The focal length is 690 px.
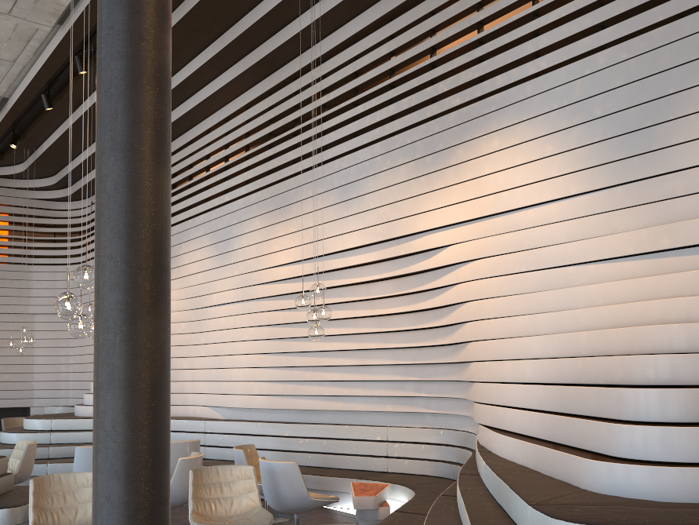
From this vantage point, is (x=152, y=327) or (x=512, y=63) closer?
(x=152, y=327)

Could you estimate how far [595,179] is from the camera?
17.5 ft

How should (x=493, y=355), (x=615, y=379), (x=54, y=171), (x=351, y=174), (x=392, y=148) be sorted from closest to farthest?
1. (x=615, y=379)
2. (x=493, y=355)
3. (x=392, y=148)
4. (x=351, y=174)
5. (x=54, y=171)

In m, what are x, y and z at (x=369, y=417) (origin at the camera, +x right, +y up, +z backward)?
(0.24, -1.83, -8.10)

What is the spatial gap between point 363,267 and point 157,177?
14.0 feet

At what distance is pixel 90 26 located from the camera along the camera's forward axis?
896cm

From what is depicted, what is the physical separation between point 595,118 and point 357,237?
2.84 m

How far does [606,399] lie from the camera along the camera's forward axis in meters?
3.85

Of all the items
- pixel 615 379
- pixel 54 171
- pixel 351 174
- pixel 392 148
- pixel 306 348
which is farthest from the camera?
pixel 54 171

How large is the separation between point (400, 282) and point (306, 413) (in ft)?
8.11

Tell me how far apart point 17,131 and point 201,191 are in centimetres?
470

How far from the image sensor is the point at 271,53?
8.63m

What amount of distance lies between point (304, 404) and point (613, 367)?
16.3 ft

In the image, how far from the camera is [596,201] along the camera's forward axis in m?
5.32

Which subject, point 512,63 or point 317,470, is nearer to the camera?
point 512,63

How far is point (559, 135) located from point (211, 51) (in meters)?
5.13

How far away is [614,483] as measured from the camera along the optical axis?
3.37m

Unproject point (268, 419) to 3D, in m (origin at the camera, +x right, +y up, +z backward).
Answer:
(-1.07, -2.07, -8.97)

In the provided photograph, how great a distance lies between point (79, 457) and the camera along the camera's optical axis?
7.42 metres

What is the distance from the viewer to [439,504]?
5014 mm

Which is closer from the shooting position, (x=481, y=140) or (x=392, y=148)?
(x=481, y=140)

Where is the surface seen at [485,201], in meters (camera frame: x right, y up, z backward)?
(1.18, 0.53, -6.15)

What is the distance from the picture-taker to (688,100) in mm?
4858
